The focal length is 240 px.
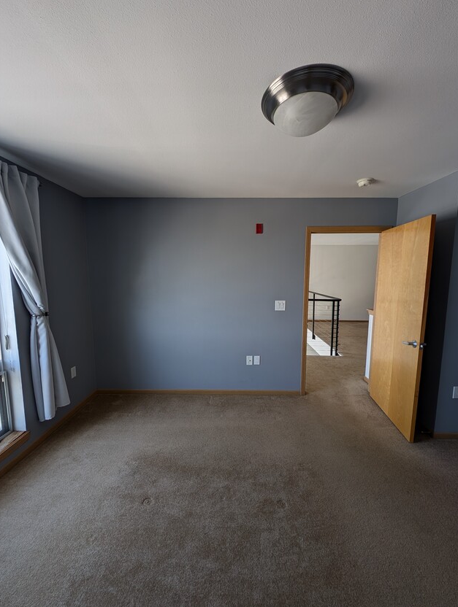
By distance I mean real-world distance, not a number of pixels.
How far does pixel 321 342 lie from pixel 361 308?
2892 mm

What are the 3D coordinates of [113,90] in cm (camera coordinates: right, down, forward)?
(-54, -100, 112)

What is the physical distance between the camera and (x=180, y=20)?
80 cm

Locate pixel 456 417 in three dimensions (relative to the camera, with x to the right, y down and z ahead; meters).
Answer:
(2.13, 1.06, 2.26)

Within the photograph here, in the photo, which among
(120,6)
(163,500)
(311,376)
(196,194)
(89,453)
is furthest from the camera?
(311,376)

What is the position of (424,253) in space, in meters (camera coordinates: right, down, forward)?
(1.64, -0.42, 2.02)

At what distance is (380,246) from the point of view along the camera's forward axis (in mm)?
2811

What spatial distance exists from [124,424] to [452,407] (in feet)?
10.3

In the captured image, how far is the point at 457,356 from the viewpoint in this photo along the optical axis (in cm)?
217

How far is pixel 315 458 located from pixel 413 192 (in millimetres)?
2775

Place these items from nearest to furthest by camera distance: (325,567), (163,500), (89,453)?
(325,567) < (163,500) < (89,453)

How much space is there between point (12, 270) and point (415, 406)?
352cm

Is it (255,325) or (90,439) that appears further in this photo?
(255,325)

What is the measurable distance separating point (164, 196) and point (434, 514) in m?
3.49

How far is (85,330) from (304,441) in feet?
8.66

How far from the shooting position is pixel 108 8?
77 centimetres

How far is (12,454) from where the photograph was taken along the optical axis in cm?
192

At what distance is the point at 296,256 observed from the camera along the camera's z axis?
2.85 metres

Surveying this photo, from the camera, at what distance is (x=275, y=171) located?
2.01 meters

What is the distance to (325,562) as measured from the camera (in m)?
1.30

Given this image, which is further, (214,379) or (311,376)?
(311,376)

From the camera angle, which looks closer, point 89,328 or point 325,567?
point 325,567

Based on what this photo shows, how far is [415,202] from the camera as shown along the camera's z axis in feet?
8.05
